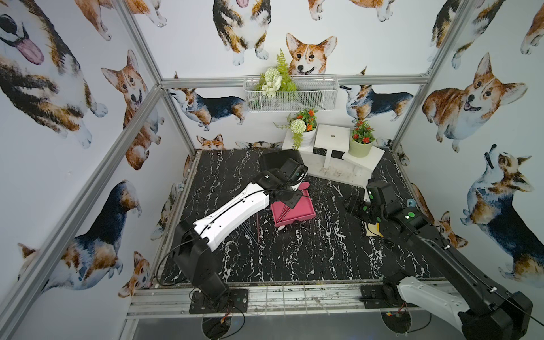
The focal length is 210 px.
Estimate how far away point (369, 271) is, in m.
0.819
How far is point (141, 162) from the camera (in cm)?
81.2
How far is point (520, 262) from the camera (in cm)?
61.3
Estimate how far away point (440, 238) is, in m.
0.491
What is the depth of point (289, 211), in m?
0.904
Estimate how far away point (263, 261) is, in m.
0.845
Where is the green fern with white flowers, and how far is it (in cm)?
(276, 79), 79.7 cm
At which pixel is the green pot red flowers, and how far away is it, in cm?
(361, 138), 91.1 cm
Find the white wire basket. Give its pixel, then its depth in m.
(311, 89), 0.956 m
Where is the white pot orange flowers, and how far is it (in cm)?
(302, 125), 88.2 cm
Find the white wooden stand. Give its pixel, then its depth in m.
(329, 157), 1.076 m
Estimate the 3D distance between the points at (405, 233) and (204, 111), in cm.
100.6
